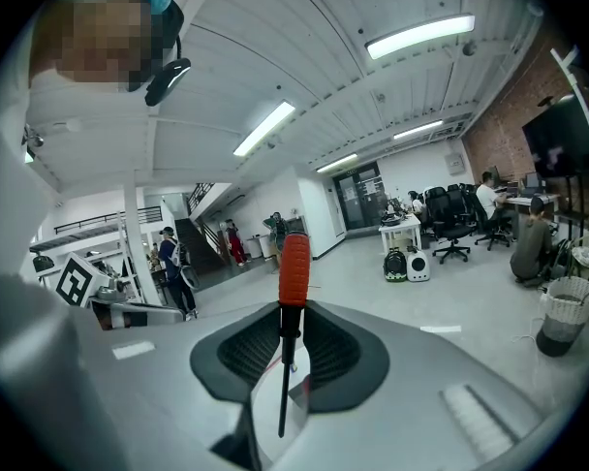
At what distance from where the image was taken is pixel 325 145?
321.5cm

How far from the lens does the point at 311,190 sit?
13.521 ft

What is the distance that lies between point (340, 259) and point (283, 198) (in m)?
2.26

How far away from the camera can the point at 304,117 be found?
1994mm

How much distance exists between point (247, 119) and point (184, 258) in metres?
2.52

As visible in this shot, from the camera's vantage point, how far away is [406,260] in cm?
177.9

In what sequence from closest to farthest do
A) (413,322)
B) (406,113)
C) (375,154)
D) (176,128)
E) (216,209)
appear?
1. (413,322)
2. (176,128)
3. (406,113)
4. (375,154)
5. (216,209)

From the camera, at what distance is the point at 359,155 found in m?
3.68

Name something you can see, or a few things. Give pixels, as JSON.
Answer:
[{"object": "screwdriver", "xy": [294, 267]}]

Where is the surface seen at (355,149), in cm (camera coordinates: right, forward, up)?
(155.5, 327.0, 219.6)

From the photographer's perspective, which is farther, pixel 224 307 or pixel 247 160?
pixel 247 160

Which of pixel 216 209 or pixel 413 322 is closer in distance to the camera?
pixel 413 322

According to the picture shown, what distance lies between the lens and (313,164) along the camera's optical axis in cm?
405.0

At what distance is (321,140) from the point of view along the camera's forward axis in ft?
9.49

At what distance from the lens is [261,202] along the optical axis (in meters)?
4.57

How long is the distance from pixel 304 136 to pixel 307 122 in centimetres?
55.7

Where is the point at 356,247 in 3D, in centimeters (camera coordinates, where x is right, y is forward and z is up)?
(176.2, 394.3, -34.8)

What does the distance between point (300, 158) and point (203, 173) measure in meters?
2.42
